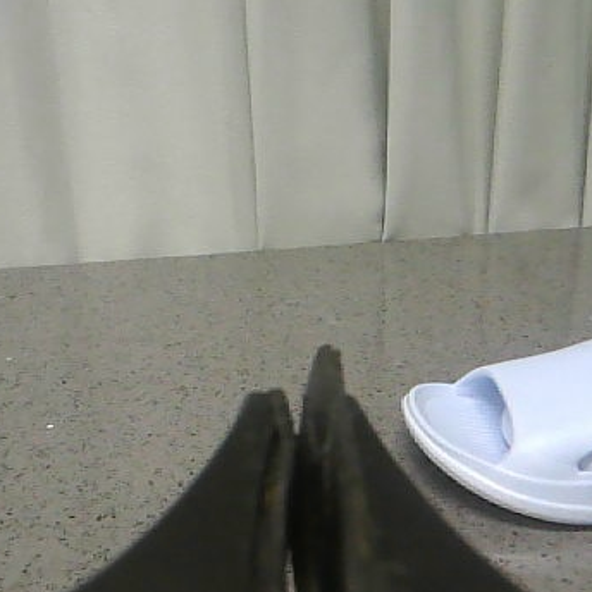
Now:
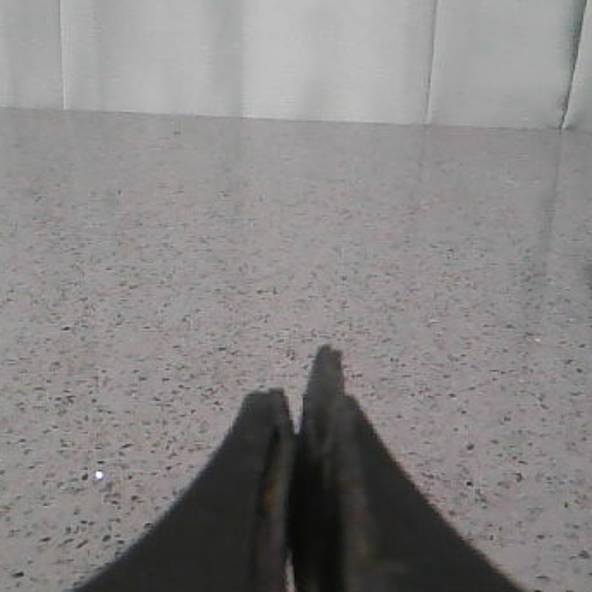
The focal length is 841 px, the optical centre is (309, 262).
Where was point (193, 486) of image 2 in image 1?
on the gripper
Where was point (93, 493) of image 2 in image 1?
out of view
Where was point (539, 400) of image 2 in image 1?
out of view
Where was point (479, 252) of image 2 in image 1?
hidden
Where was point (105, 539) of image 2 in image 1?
out of view
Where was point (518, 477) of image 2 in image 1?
out of view
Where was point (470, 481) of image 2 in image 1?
out of view
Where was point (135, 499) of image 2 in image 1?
out of view
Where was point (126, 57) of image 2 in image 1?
out of view
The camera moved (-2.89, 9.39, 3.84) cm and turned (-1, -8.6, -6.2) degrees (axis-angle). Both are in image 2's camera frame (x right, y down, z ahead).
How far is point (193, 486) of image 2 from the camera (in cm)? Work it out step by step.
Same point in image 1: it moves with the camera, so can't triangulate
Depth ≈ 9.1 cm
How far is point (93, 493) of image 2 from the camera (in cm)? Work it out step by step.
Same point in image 1: out of view, so can't triangulate
Depth ≈ 25.5 cm
